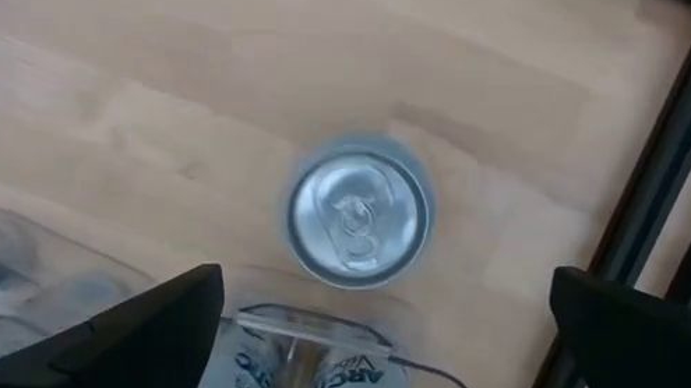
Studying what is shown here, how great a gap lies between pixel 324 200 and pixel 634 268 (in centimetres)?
22.0

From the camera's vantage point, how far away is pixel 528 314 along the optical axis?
301mm

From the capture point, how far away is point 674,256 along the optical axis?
0.288 meters

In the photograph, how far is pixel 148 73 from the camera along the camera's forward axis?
0.938 ft

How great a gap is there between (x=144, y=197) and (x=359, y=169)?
0.622ft

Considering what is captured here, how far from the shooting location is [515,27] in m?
0.275

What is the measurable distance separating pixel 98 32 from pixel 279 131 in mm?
129

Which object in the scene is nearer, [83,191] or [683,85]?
[683,85]

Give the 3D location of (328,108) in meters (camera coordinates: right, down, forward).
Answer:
(-0.010, -0.054, 0.286)

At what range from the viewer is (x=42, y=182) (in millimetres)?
298

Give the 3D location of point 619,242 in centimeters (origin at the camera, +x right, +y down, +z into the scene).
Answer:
(17.0, 3.0, 27.8)

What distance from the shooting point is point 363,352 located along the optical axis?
241 millimetres

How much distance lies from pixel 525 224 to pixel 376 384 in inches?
5.79

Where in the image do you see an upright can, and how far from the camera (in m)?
(360, 215), 0.169 m

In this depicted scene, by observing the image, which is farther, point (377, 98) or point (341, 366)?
point (377, 98)

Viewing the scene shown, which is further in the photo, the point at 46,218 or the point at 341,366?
the point at 46,218

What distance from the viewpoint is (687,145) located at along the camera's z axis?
26.5 centimetres

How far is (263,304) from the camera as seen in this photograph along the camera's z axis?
1.001 ft
